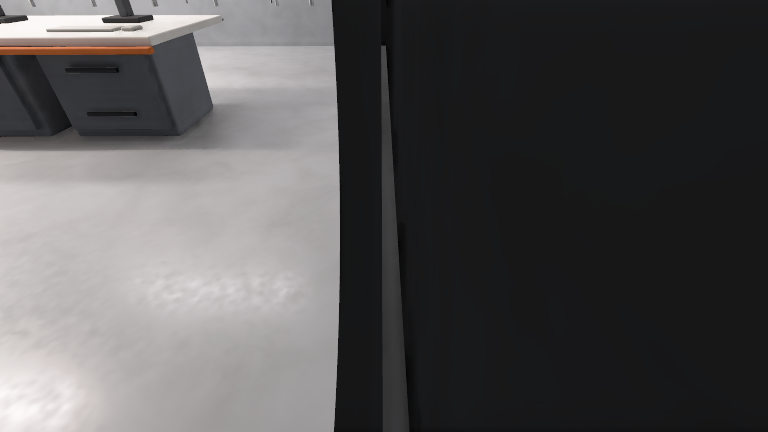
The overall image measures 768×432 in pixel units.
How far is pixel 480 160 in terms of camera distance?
279 mm

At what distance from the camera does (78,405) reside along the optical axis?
112.9 cm

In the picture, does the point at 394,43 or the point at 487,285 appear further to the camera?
the point at 394,43

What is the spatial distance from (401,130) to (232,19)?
6.15m

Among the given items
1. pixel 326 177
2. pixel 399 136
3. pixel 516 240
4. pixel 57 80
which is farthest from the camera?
pixel 57 80

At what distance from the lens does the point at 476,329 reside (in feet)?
0.96

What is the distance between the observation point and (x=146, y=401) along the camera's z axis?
1139 mm

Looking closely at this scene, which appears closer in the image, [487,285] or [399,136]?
[487,285]

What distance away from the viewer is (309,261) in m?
1.68

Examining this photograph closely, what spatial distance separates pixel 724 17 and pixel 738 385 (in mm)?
82

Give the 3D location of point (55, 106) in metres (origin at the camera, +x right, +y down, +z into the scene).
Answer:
(-2.736, -0.912, 2.947)

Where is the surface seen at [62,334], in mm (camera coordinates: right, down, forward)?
(-1225, 451, 1348)

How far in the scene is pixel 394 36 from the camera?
6.871 ft

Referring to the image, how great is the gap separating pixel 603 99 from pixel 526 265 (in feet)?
0.31

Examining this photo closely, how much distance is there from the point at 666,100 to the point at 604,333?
0.255 ft

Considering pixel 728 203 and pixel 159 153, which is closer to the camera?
pixel 728 203

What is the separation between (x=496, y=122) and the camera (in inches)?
9.43

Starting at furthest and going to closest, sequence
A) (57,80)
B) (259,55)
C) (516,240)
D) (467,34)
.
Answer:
(259,55) > (57,80) > (467,34) > (516,240)

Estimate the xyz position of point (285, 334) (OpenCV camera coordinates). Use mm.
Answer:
(-375, 451, 1346)

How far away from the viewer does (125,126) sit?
2820mm

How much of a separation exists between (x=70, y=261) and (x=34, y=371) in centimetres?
62.8

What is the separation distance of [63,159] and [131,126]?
1.653 feet

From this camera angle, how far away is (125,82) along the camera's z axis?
2627 millimetres
